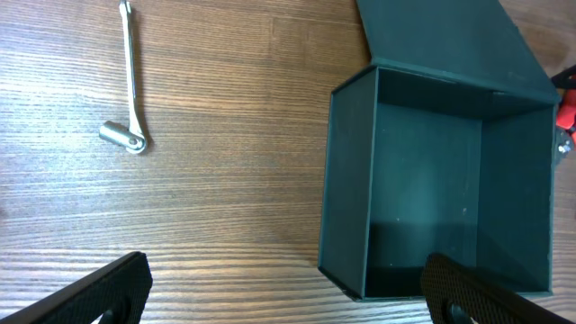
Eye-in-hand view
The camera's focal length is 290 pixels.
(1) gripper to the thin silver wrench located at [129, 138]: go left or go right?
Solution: Left
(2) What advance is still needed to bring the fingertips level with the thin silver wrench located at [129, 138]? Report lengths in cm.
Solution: 15.2 centimetres
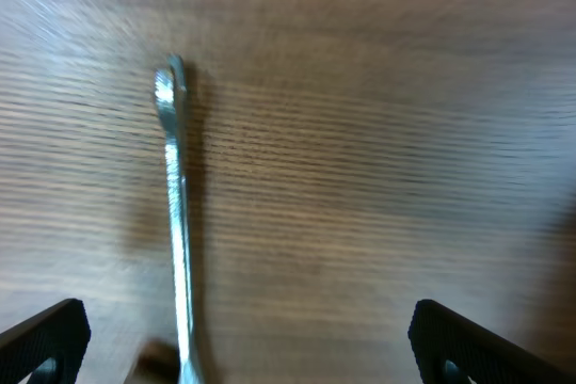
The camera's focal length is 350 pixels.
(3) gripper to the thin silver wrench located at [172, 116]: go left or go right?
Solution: Left
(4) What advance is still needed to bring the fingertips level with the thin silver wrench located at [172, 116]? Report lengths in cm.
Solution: 1.8 centimetres
